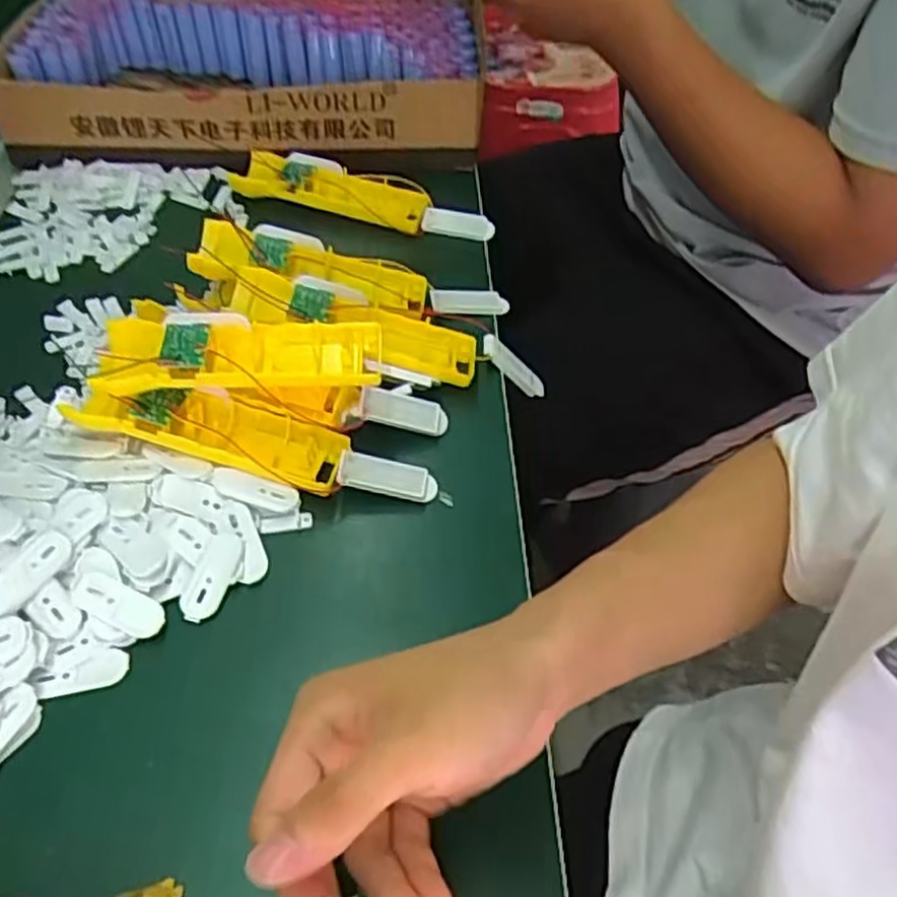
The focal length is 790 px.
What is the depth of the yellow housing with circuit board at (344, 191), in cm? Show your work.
Opposite edges: (228, 174), (493, 235)
Actual size ~ 22.1 cm
Size in the image = sqrt((493 - 228)**2 + (235 - 174)**2) = 272 px
Depth = focal length * actual size / size in the image = 790 * 22.1 / 272 = 64.2 cm
